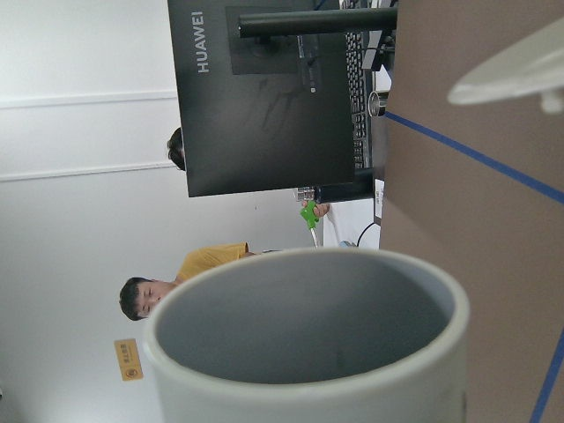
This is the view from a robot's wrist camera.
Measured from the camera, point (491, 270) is 0.472 m away.
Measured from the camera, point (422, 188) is 0.604 m away.
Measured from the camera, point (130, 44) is 2.286 m away.
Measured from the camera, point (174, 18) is 0.699 m away.
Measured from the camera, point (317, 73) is 0.755 m away.
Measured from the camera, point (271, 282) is 0.146 m away.
